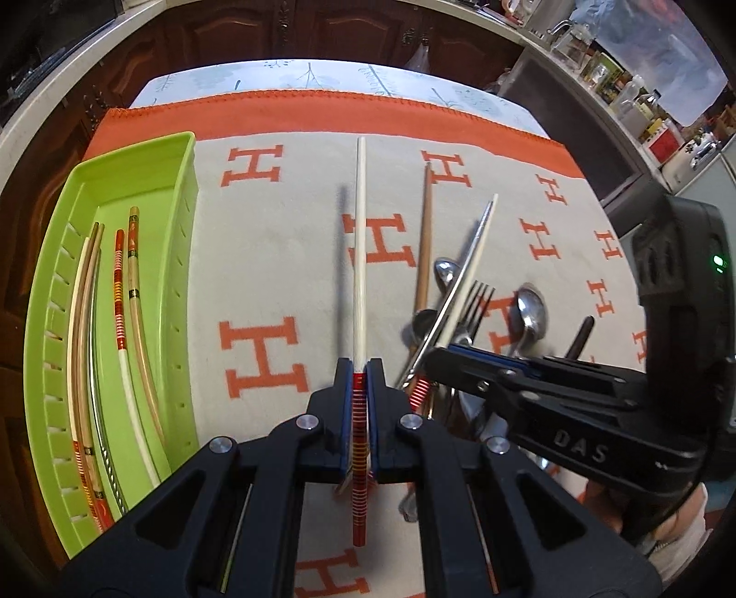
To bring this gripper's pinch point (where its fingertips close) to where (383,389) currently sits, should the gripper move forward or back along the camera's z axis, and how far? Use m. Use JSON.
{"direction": "back", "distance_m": 0.032}

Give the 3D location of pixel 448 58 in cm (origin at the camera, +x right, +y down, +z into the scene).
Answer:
(28.1, -75.1, 65.6)

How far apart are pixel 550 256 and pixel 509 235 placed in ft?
0.19

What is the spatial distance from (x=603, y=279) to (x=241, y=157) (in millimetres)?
415

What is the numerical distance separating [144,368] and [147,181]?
0.14 meters

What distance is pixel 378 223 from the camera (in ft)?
0.66

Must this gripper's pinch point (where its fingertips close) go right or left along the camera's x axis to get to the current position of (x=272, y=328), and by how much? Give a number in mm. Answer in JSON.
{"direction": "left", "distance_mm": 52}

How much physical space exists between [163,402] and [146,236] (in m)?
0.13

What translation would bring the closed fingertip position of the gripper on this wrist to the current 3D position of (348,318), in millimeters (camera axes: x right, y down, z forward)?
(-8, -17, 40)

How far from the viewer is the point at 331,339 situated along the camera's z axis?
16.3cm

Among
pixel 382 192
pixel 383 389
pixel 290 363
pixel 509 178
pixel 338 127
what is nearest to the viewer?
pixel 383 389

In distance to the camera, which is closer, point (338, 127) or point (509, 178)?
point (338, 127)

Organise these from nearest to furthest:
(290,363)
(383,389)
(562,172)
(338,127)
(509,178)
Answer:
(383,389) → (290,363) → (338,127) → (509,178) → (562,172)

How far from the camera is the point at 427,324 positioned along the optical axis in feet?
0.55

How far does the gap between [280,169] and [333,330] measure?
0.13 m

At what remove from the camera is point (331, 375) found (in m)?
0.15

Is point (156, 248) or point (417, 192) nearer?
point (156, 248)

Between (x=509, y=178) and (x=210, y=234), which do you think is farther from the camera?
(x=509, y=178)

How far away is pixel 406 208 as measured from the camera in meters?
0.21

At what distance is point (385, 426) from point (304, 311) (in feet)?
0.33

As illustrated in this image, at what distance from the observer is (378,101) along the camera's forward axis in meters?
0.27

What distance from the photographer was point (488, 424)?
143 millimetres

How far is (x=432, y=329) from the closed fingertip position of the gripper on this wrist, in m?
0.05

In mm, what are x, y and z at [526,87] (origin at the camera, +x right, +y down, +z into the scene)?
(548, -673, 640)

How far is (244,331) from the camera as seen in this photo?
6.04 inches

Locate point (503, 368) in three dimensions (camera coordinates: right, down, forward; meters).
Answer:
(0.068, 0.038, 0.120)

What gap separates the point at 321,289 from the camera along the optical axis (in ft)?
0.57
